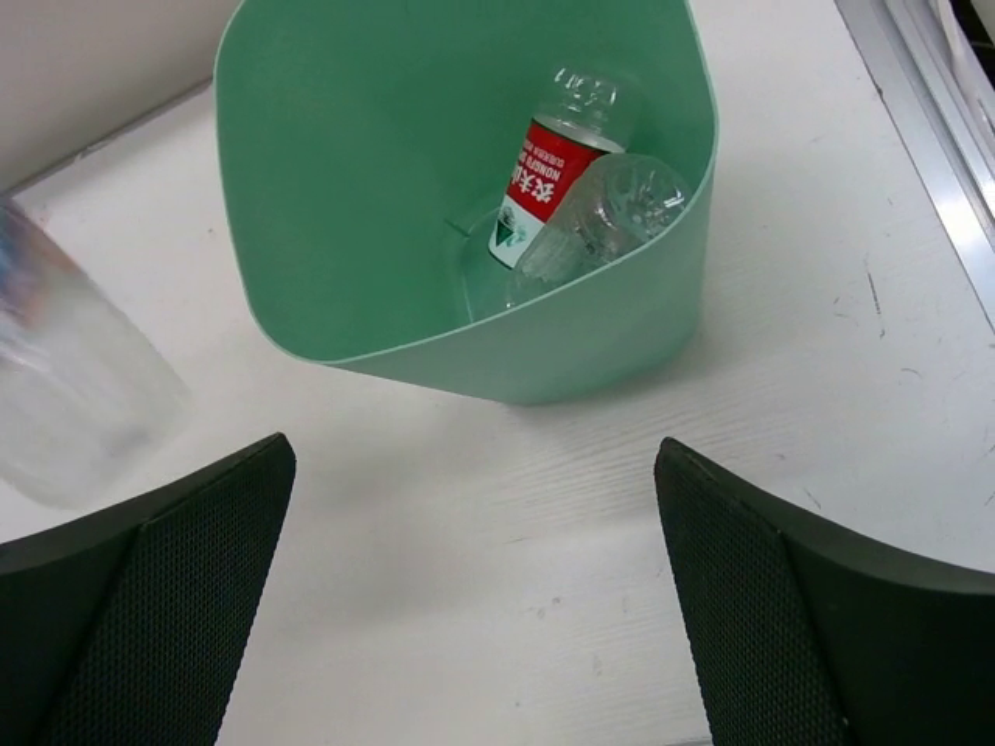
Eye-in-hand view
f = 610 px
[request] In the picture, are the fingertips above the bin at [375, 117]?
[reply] No.
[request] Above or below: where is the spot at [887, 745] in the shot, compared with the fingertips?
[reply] Below.
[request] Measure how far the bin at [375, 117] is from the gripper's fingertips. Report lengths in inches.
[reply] Roughly 12 in.
